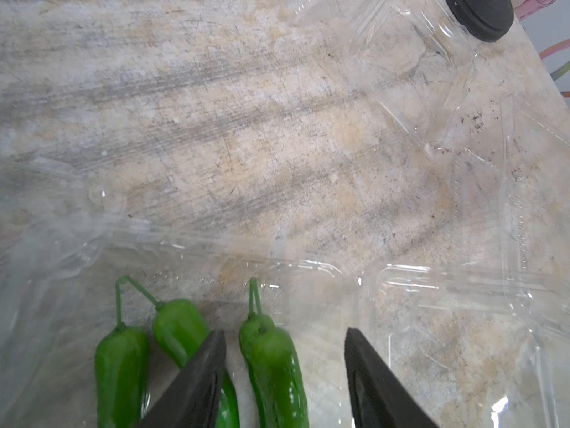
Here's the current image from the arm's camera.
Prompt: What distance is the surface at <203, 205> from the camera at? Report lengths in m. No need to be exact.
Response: 0.15 m or so.

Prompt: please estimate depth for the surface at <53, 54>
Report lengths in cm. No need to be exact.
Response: The surface at <53, 54> sits about 14 cm away.

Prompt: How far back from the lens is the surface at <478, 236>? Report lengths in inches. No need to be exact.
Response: Estimated at 9 in.

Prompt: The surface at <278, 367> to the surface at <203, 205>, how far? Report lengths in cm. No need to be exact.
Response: It comes to 10 cm.

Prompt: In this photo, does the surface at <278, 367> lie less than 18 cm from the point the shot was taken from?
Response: yes

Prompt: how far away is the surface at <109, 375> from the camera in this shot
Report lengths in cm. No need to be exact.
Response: The camera is 11 cm from the surface at <109, 375>.

